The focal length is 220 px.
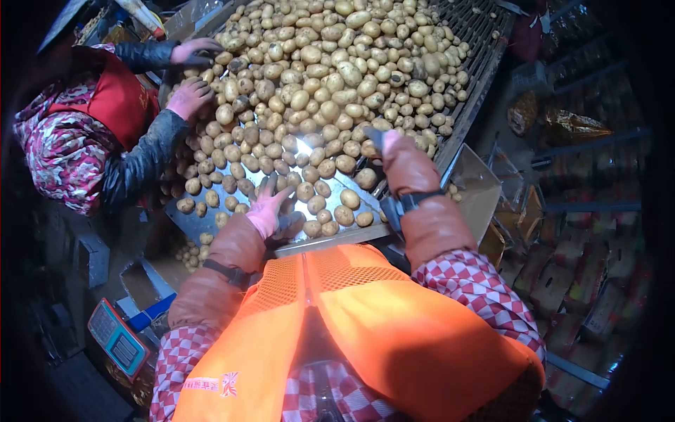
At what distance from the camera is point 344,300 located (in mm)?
218

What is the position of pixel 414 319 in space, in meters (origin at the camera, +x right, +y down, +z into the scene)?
(0.079, 0.108, 0.171)

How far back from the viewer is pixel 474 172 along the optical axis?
64.1cm

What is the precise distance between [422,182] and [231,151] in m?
0.471

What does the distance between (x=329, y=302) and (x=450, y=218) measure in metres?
0.237

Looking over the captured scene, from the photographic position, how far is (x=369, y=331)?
16.8cm

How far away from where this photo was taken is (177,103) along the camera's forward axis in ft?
1.276

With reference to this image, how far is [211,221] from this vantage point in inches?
21.95

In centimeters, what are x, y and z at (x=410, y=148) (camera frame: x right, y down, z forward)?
(15.3, -10.5, 38.6)

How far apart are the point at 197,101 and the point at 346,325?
549mm

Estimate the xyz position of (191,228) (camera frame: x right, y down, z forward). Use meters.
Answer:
(-0.418, 0.075, 0.554)

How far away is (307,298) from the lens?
23.1cm

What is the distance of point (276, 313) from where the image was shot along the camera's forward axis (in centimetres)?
22.3

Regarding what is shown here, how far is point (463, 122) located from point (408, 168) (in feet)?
1.222

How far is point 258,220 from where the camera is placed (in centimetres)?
44.0

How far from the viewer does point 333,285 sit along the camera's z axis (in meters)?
0.252
